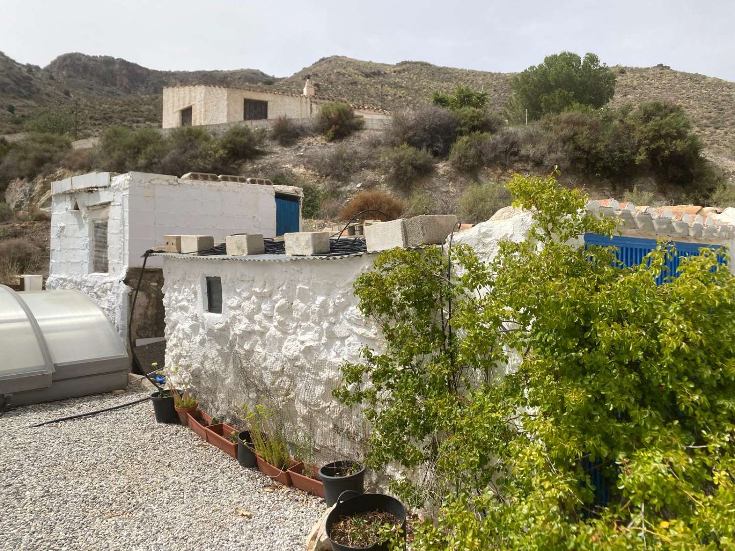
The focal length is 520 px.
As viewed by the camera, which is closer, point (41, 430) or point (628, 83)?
point (41, 430)

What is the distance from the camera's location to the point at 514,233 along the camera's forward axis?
141 inches

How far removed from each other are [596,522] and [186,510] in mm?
3715

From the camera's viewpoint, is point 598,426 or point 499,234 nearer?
point 598,426

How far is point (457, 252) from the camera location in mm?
3662

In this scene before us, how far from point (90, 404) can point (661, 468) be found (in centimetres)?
802

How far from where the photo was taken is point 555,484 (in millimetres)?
2449

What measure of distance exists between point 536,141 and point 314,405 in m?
19.0

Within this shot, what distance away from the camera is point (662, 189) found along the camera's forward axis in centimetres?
2039

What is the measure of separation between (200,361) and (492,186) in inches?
530

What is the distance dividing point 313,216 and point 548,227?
676 inches

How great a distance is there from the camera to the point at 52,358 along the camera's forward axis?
7977mm

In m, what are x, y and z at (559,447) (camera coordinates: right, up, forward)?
(0.95, -0.85, 2.57)

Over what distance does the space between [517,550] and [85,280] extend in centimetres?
1054

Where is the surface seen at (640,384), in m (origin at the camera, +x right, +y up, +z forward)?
(1.50, -0.60, 2.85)

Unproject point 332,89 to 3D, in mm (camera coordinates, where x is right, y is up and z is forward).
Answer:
(-2572, 13864, 38750)

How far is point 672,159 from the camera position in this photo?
20.5 m

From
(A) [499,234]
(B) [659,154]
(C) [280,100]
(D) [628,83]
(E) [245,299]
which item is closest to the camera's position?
(A) [499,234]

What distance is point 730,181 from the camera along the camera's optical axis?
20.8 m

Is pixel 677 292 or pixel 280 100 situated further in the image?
pixel 280 100

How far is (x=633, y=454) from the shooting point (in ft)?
8.18

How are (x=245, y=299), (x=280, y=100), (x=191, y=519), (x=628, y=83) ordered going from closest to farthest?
(x=191, y=519) → (x=245, y=299) → (x=280, y=100) → (x=628, y=83)

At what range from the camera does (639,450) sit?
2475 mm
